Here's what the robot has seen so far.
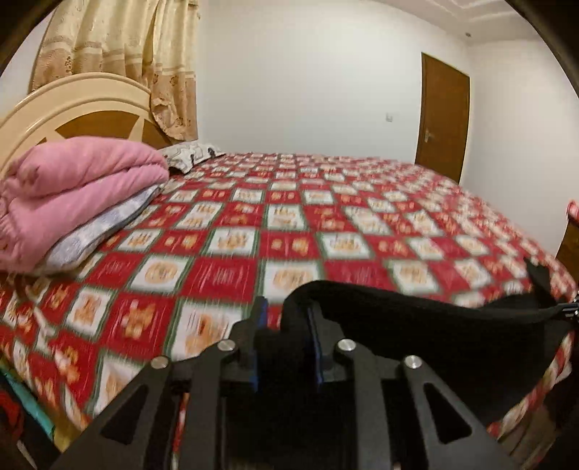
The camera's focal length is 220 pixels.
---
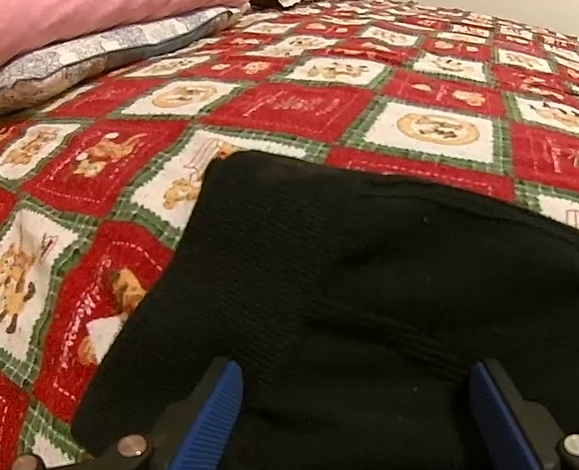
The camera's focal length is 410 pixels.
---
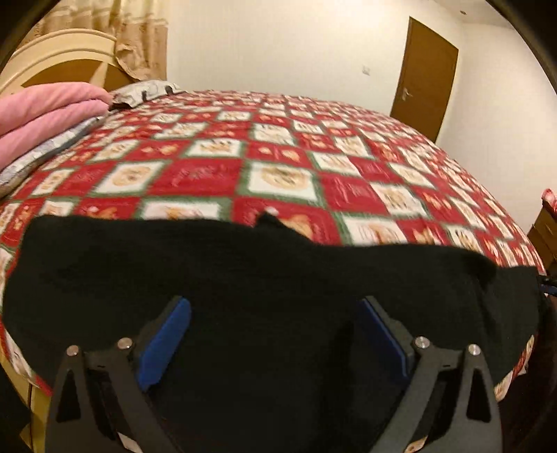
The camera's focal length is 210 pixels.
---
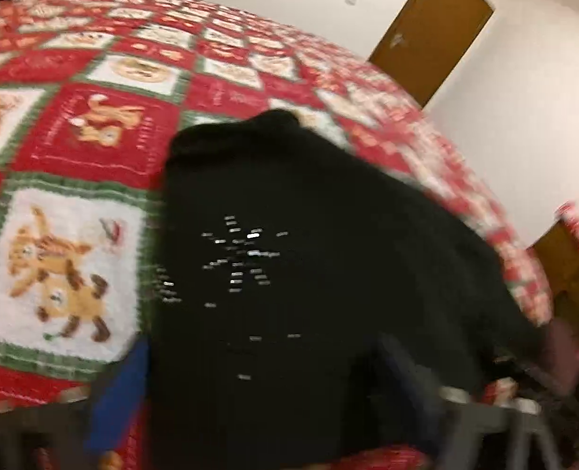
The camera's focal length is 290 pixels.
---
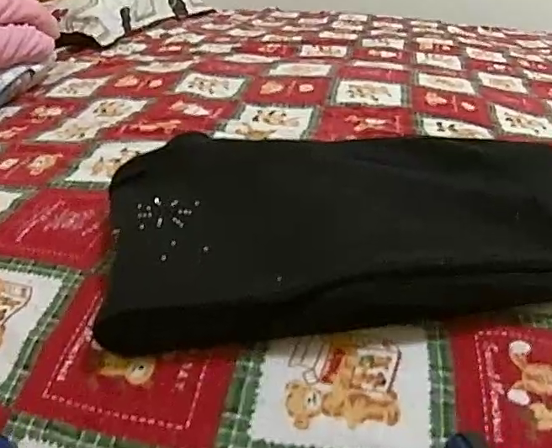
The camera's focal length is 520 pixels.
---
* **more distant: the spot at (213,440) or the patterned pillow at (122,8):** the patterned pillow at (122,8)
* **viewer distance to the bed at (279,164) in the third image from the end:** 27.2 cm
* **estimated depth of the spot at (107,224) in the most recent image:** 32.0 cm
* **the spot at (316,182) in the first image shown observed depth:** 73.8 cm
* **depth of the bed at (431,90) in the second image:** 30.1 cm
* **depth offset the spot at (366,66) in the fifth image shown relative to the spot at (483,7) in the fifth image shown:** -135.2 cm
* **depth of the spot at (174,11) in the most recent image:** 122.8 cm
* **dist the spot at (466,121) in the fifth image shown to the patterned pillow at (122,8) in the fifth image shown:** 81.3 cm
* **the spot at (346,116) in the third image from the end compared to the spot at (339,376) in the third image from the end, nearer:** the spot at (339,376) in the third image from the end
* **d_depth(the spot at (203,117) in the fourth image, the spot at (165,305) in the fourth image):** 9.8 cm
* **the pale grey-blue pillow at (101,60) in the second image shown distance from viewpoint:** 39.8 cm
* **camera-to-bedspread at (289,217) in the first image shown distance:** 47.6 cm
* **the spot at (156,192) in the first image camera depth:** 56.8 cm
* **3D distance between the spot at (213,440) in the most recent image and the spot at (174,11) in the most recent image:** 124.0 cm
